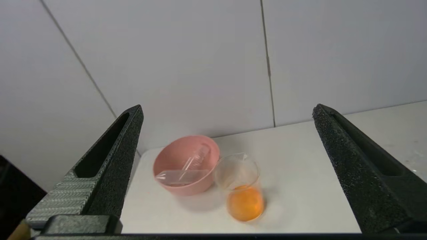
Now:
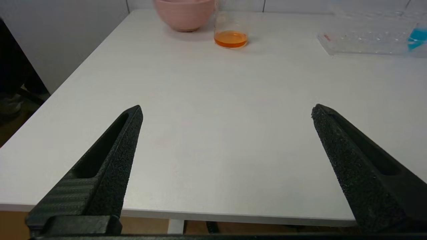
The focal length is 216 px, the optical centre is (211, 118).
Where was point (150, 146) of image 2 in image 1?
out of view
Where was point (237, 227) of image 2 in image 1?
out of view
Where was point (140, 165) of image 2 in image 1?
out of view
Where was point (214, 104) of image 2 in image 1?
out of view
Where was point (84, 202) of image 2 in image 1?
on the gripper
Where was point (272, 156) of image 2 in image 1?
out of view
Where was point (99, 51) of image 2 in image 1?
out of view
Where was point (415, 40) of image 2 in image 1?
out of view
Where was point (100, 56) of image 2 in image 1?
out of view
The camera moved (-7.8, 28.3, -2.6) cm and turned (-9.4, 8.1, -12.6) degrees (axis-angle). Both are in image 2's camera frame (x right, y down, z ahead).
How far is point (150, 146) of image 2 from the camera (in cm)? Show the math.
Same point in image 1: out of view, so can't triangulate
Depth ≈ 26.8 cm
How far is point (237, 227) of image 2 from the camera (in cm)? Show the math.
Same point in image 1: out of view, so can't triangulate
Depth ≈ 21.6 cm
